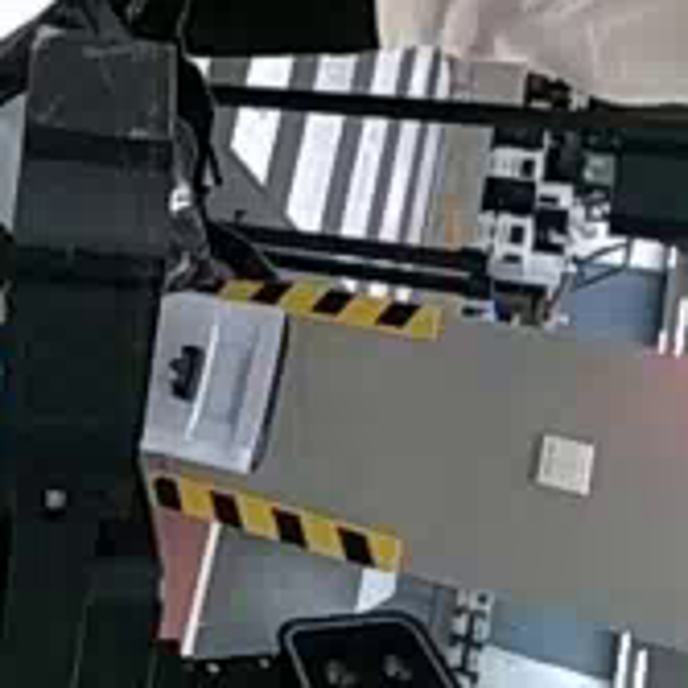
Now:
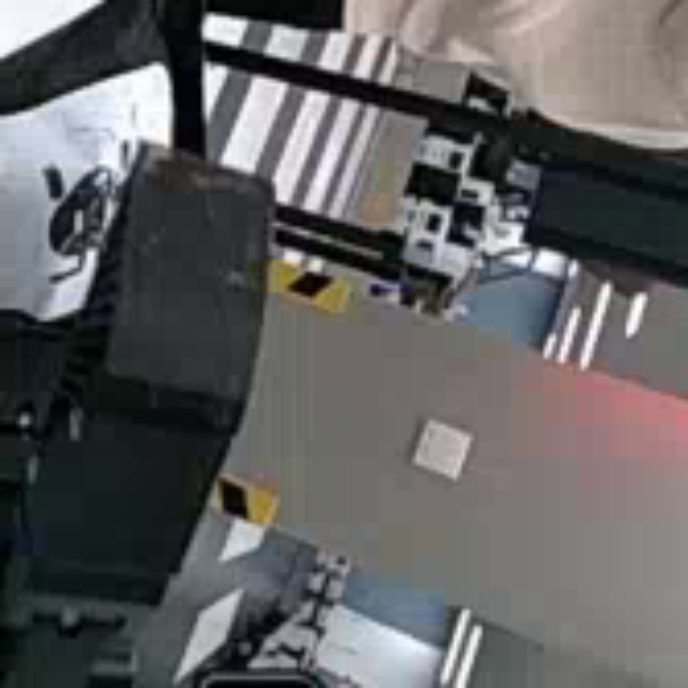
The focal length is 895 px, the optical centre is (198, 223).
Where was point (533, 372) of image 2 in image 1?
[647, 370]
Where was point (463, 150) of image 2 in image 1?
[534, 156]
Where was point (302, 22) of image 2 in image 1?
[344, 48]
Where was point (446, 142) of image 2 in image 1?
[516, 150]
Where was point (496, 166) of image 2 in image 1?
[571, 166]
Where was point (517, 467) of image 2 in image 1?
[649, 472]
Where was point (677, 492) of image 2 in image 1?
out of view
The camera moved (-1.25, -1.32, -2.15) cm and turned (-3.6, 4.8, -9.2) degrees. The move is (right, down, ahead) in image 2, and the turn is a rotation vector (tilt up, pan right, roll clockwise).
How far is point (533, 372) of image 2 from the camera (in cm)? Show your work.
Match in image 1: (647, 370)
Lens distortion: small
With the camera's turn undone = (647, 370) rotated by (3.6, -4.8, 9.2) degrees = (530, 369)
Shift in x = 530 - 533 = -3 px, too small to triangulate
Depth by eye ~ 241.3 cm
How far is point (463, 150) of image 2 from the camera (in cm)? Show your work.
Match in image 1: (534, 156)
Lens distortion: small
With the camera's turn undone = (534, 156) rotated by (3.6, -4.8, 9.2) degrees = (463, 150)
Shift in x = 463 - 463 = 0 px, too small to triangulate
Depth by eye ~ 835.1 cm
